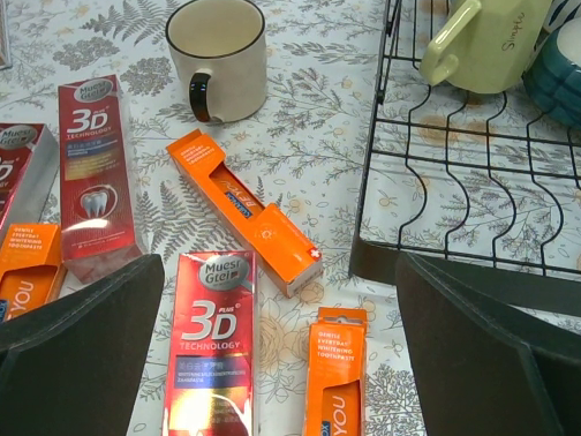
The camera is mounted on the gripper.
Question: Moving left or right — which one takes the gripper toward the red carton @ (x=103, y=239)?
Answer: Left.

Question: which is further from the gripper's fingertips, the cream mug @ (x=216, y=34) or the orange carton @ (x=289, y=258)? give the object's name.
Answer: The cream mug.

Question: which way does the red carton @ (x=103, y=239) move in the image to get to the cream mug, up or down?
Answer: Up.

Question: Moving forward 0.2 metres, would the gripper's fingertips stop short of the red carton @ (x=103, y=239)? Write 1 for yes and 0 for no.
Answer: 0

